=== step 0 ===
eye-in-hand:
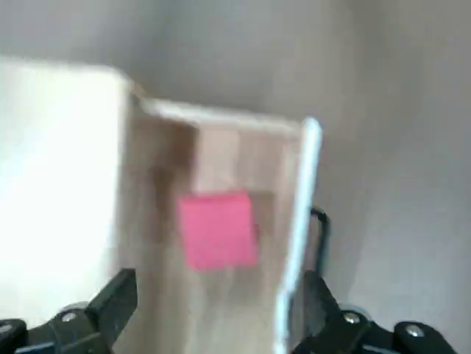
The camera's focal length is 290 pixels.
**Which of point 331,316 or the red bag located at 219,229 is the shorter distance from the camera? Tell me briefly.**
Should be point 331,316.

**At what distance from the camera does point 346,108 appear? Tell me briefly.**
379 mm from the camera.

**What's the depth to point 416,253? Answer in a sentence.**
Point 416,253 sits about 373 mm away.

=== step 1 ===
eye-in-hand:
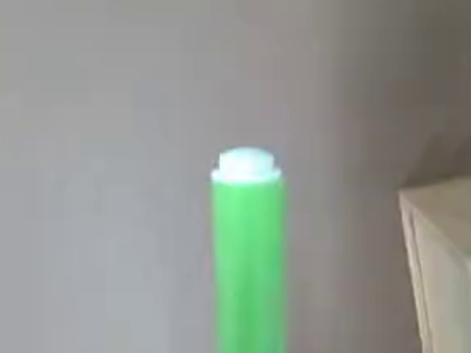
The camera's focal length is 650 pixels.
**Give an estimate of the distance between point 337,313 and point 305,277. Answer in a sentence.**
It's about 43 mm.

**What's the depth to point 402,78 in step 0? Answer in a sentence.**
Its depth is about 373 mm.

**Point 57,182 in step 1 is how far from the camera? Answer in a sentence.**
The depth is 551 mm.

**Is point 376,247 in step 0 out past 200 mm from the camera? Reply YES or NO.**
YES

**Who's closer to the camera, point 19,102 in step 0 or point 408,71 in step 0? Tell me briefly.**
Should be point 19,102 in step 0.

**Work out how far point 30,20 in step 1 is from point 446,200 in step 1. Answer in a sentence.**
The distance is about 352 mm.

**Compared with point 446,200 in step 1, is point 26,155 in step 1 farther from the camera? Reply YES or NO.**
YES

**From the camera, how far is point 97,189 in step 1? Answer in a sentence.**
The camera is 550 mm from point 97,189 in step 1.

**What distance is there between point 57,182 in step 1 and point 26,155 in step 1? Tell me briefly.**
About 33 mm, straight-line.

